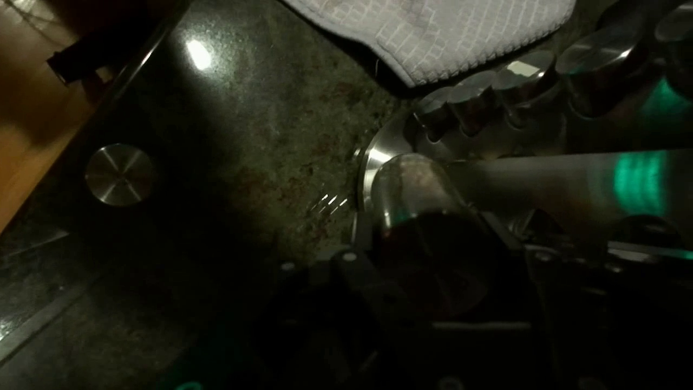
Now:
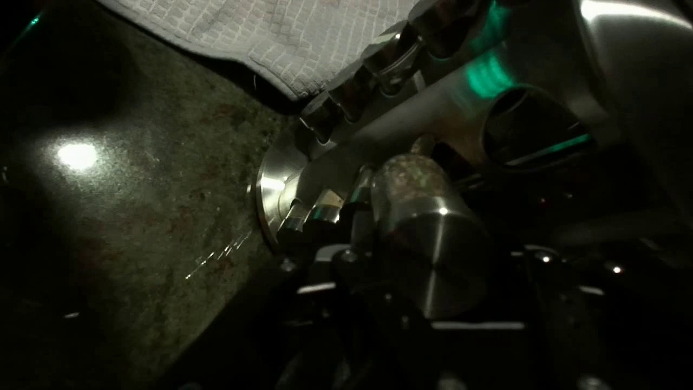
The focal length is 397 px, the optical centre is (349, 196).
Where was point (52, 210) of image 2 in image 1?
[191, 168]
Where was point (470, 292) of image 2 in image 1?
moved
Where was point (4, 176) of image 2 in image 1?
[158, 135]
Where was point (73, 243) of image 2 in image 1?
[204, 199]
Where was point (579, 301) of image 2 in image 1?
on the gripper
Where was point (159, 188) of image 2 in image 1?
[276, 159]
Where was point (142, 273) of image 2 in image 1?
[253, 232]
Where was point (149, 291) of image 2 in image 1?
[257, 248]
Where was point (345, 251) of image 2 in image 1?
on the gripper
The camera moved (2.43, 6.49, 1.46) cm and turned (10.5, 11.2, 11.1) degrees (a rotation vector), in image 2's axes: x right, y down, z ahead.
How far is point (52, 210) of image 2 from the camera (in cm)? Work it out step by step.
Same point in image 1: (191, 168)
Lens distortion: small
With the camera's turn undone = (191, 168) rotated by (-10.5, -11.2, -11.1) degrees = (95, 285)
Disparity in y = 285 - 210 = 75 px
Pixels from centre = 285 - 196 = 89 px
Depth = (focal length * move down - pixels from centre * move ahead) / disparity = (397 * 6.49 - 89 * 1.46) / 75 = (2576.53 - 129.94) / 75 = 2446.59 / 75 = 32.6 cm
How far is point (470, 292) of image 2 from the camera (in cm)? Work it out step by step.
Same point in image 1: it moved, so can't triangulate
Estimated depth ~ 14.5 cm
